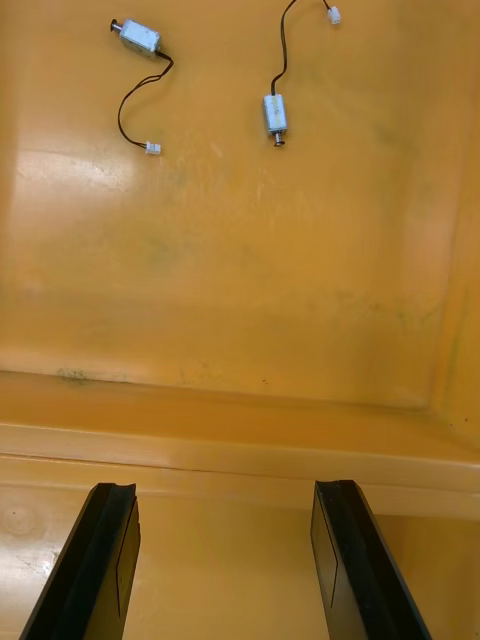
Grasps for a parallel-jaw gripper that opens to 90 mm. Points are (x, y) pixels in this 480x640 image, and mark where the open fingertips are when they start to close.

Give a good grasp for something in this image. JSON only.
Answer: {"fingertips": [[123, 67], [148, 13]]}

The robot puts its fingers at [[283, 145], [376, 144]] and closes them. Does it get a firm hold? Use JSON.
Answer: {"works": false, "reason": "misses"}

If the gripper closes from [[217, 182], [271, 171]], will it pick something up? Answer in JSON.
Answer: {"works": false, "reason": "misses"}

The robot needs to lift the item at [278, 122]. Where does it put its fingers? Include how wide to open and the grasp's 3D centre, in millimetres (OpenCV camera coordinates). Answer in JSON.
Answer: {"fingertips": [[246, 127], [301, 119]], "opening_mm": 33, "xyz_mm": [26, -110, 231]}

